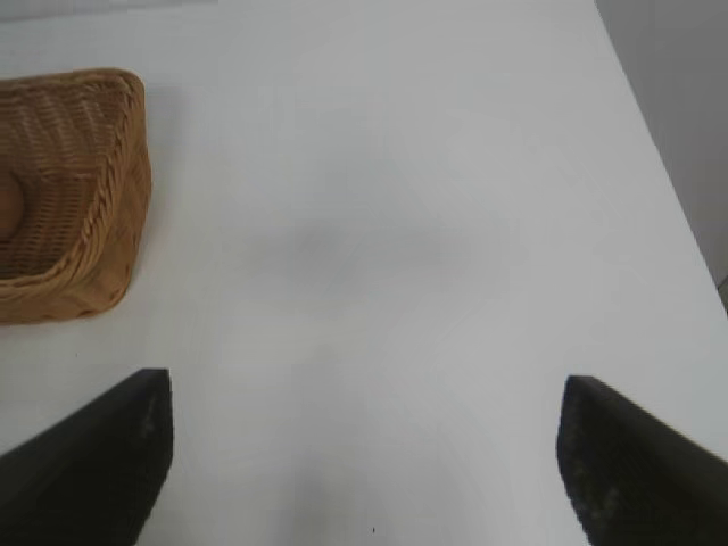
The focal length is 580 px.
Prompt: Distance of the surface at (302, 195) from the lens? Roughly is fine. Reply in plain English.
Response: The camera is separated from the surface at (302, 195) by 18 inches.

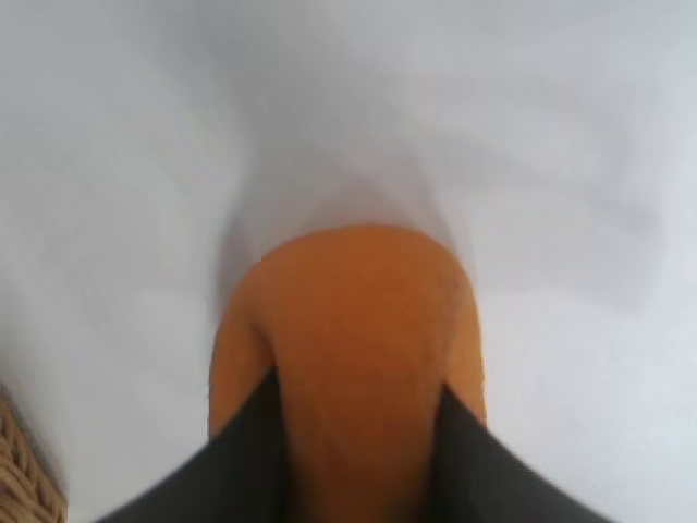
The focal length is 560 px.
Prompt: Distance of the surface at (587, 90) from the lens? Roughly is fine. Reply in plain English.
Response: The camera is separated from the surface at (587, 90) by 5 inches.

